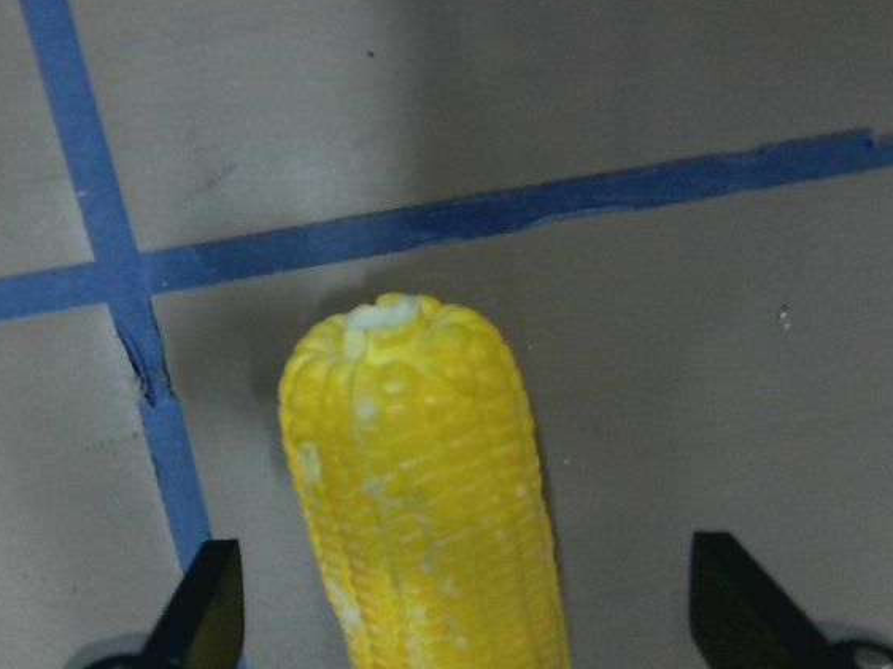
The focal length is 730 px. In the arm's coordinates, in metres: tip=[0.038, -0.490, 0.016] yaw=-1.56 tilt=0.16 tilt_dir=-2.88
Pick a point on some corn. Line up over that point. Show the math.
Corn: pixel (404, 407)
Where the gripper would land: (460, 554)
Error right in the picture ≈ -0.012 m
Error up in the picture ≈ 0.042 m
Picture right, in the arm's axes = (cos(yaw), sin(yaw)) = (cos(-1.56), sin(-1.56)) = (0.011, -1.000)
Picture up, in the arm's axes = (-sin(yaw), cos(yaw)) = (1.000, 0.011)
Move = error right × picture right + error up × picture up = -0.012 × (0.011, -1.000) + 0.042 × (1.000, 0.011) = (0.042, 0.012) m
New position = tip + move = (0.038, -0.490) + (0.042, 0.012) = (0.080, -0.478) m
Length of the move = √(0.042² + 0.012²) = 0.044 m
Lined up already (within 0.02 m)? 0.044 ≥ 0.02, so no
